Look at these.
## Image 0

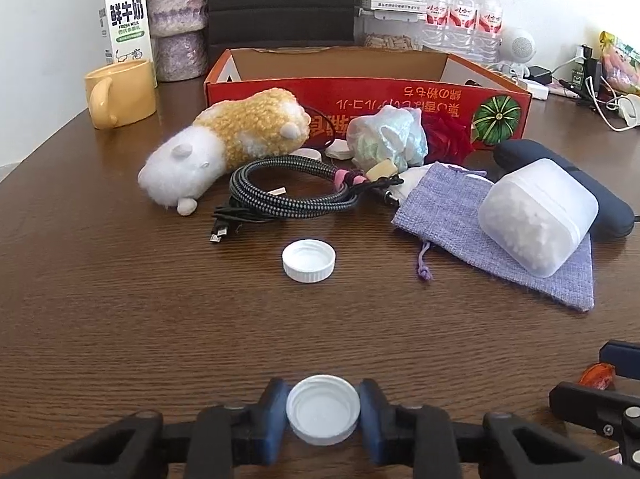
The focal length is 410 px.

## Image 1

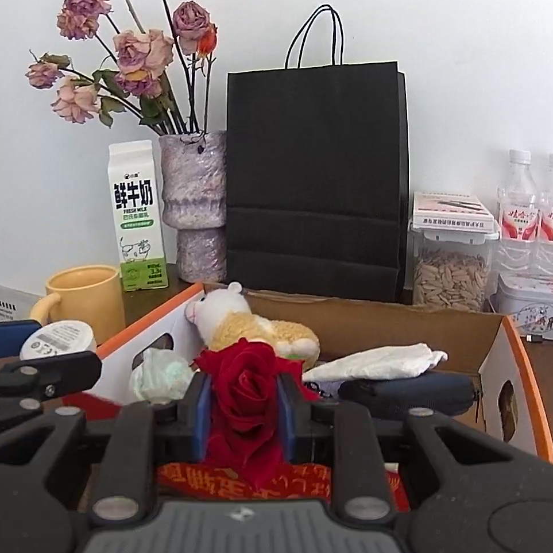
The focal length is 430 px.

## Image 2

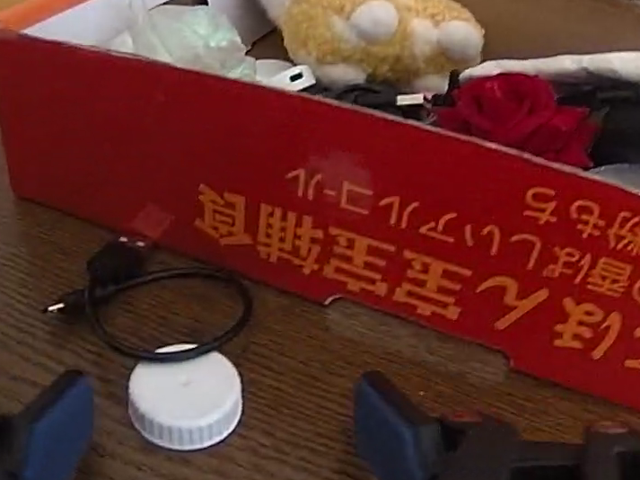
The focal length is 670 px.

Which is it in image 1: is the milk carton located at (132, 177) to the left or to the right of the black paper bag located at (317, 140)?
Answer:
Left.
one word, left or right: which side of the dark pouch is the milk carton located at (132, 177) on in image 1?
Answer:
Left.
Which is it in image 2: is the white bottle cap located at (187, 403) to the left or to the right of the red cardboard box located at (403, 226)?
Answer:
Left.
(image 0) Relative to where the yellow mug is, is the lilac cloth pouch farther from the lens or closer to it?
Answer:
Closer.
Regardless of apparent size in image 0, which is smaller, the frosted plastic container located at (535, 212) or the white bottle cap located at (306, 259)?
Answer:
The white bottle cap.
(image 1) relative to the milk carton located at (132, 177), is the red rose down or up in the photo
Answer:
Down.
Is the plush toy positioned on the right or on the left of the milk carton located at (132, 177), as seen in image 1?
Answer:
Right.
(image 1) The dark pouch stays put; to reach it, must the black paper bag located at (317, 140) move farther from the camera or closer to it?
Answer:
Closer.
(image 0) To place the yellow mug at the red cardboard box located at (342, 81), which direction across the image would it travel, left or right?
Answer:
Right.
